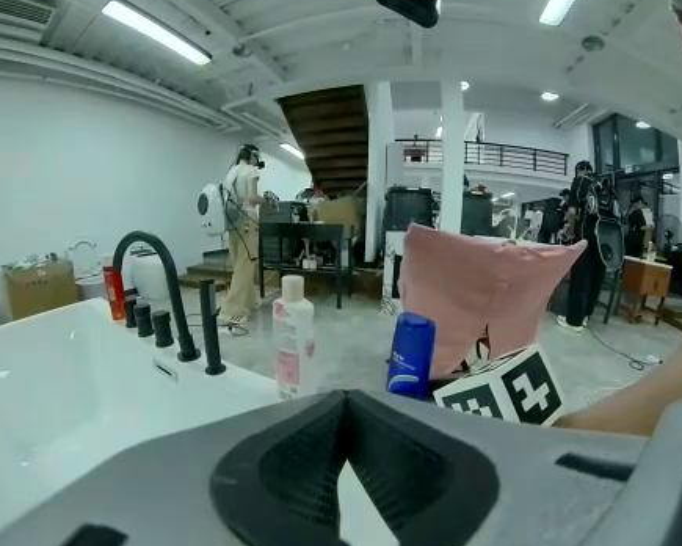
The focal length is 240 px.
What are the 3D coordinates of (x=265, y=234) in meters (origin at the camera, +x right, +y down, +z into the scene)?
(-0.831, -0.425, 2.530)

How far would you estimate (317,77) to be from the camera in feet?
7.885

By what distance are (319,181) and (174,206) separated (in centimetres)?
276.6

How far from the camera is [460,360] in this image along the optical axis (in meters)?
0.738

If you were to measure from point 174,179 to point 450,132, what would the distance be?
12.274ft

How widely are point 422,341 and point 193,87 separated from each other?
4179 millimetres

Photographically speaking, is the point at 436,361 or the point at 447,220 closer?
the point at 436,361

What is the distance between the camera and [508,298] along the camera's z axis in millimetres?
631

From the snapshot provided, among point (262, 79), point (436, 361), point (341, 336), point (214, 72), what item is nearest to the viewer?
point (436, 361)

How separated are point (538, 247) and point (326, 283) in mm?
2511

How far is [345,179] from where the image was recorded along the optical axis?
4539 millimetres

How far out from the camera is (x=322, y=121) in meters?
3.376

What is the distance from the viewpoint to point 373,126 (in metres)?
2.742

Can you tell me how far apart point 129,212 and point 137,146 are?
0.871m

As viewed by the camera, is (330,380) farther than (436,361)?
Yes

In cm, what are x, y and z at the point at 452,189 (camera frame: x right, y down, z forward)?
(117.6, -88.8, 229.1)

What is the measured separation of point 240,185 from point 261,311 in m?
1.185

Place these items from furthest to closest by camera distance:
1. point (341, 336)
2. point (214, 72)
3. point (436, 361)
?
point (214, 72), point (341, 336), point (436, 361)

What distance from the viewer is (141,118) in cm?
221.5

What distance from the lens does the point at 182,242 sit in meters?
3.310

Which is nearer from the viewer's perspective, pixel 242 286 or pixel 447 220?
pixel 242 286

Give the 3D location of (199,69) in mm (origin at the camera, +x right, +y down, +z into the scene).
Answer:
(-1797, -2584, 2182)

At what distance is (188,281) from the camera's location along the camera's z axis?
315.3 centimetres
